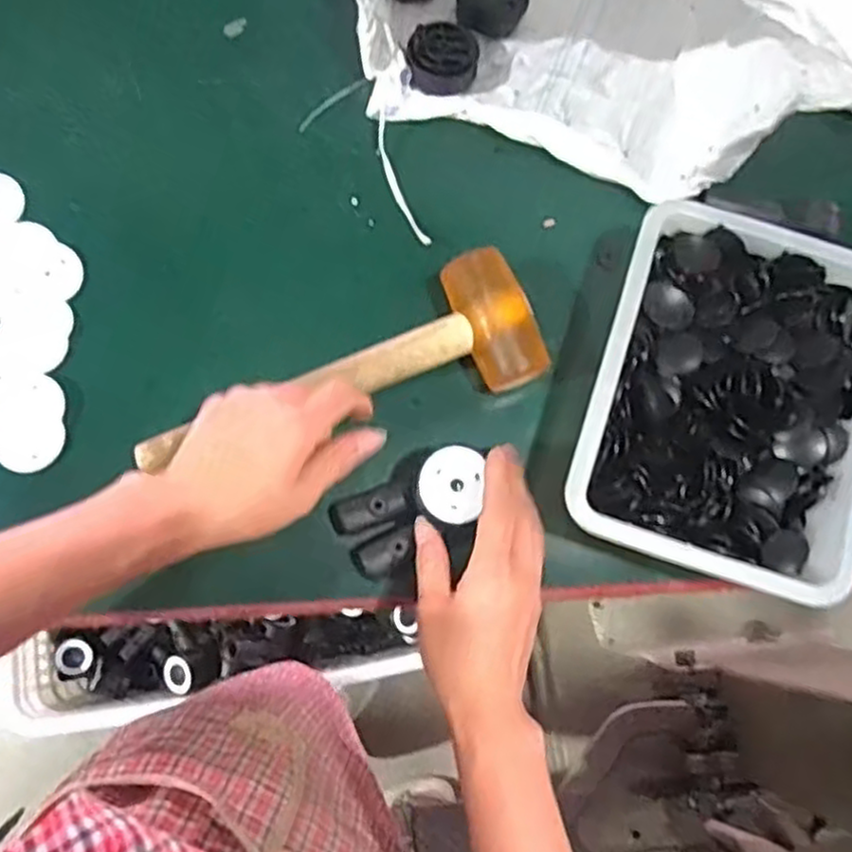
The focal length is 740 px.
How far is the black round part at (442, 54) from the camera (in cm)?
57.6
